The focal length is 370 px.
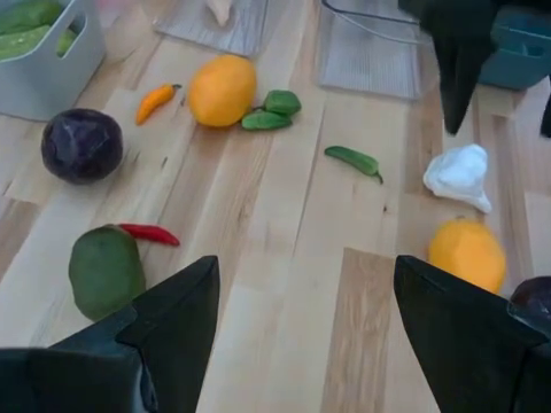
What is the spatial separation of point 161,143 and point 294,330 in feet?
0.705

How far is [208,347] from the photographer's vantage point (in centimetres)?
9.5

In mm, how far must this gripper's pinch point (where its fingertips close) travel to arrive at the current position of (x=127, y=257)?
198

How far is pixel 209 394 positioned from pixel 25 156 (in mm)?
268

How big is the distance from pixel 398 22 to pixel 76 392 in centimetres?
55.3

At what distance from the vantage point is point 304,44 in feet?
1.482

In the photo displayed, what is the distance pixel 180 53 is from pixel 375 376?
0.384 metres

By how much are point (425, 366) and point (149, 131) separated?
341mm

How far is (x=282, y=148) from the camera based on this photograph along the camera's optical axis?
376 millimetres

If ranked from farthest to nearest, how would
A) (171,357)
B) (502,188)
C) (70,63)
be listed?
(502,188), (70,63), (171,357)

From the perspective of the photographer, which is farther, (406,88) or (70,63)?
(406,88)

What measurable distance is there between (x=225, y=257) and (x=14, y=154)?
0.724 feet

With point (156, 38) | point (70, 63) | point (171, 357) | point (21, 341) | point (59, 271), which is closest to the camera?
point (171, 357)

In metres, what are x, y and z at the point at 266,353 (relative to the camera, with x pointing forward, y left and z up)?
(0.283, 0.007, -0.113)

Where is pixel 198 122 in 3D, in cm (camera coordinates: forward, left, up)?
(37.9, 7.9, 8.6)

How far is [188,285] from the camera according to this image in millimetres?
84

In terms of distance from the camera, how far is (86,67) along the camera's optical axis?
374mm

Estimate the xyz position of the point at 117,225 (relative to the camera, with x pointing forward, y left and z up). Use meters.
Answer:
(0.295, 0.126, -0.015)

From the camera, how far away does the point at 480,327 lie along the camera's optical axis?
0.069m

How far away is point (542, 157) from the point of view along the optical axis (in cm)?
40.7

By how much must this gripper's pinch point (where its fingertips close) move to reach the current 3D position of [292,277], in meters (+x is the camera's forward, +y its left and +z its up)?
(0.204, -0.004, -0.039)

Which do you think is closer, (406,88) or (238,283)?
(238,283)

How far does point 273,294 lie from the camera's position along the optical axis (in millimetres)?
305

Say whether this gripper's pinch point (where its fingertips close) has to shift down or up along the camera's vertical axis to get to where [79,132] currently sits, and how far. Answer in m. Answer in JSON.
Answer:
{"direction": "up", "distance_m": 0.079}

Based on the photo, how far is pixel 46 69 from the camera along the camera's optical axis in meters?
0.318

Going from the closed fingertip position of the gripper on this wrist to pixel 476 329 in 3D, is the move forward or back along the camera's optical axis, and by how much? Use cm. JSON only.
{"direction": "back", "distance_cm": 4.0}
